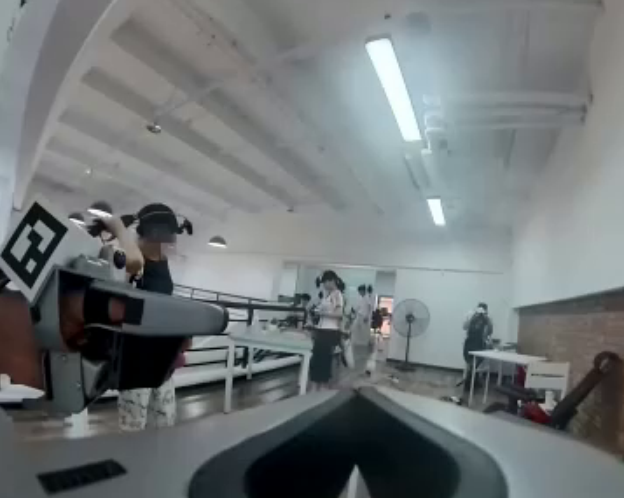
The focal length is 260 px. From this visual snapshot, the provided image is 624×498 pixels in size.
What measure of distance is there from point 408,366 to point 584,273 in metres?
4.156

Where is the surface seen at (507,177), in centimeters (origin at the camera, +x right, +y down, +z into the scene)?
(264.9, -103.7, 293.2)

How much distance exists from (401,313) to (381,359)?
3.643ft

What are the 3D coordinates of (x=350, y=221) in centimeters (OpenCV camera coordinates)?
(93.2, -69.4, 635.5)

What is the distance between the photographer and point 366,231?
6151 mm

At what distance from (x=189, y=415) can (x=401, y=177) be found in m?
4.478

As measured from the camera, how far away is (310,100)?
2.965m

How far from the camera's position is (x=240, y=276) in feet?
19.513

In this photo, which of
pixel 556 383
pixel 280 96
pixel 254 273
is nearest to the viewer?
pixel 556 383

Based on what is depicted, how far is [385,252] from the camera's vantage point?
5805 millimetres

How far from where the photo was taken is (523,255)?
11.232 feet

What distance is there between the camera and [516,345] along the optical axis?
3.740m

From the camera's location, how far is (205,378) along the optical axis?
2.908m

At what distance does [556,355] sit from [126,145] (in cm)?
712.6

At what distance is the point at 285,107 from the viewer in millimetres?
2999

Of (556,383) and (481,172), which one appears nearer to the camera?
(556,383)

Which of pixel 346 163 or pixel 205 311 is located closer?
pixel 205 311

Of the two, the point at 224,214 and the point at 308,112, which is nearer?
the point at 308,112

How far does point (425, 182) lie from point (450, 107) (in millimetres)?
1448

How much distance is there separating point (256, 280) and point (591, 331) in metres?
5.675

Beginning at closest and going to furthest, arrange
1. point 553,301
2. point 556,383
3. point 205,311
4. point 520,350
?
point 205,311 < point 556,383 < point 553,301 < point 520,350

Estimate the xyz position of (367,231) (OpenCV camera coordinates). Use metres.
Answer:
(1.324, -0.427, 6.129)

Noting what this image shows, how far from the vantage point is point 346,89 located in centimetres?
266.0
